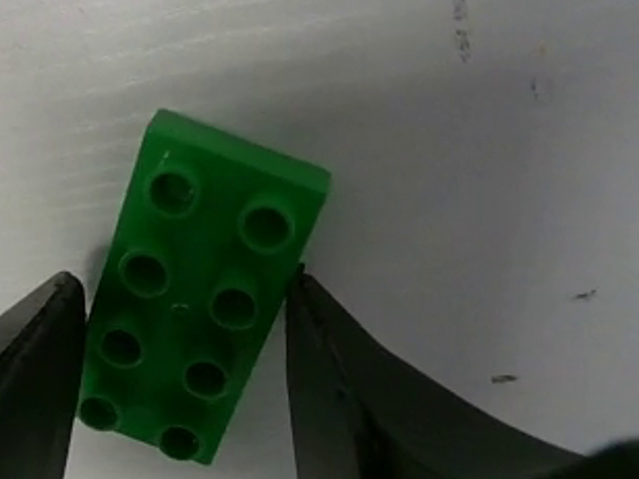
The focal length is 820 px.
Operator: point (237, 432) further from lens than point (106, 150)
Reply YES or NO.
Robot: YES
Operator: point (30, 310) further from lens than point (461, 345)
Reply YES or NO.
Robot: NO
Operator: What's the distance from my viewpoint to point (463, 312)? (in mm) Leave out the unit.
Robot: 151
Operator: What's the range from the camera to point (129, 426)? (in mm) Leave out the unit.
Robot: 152
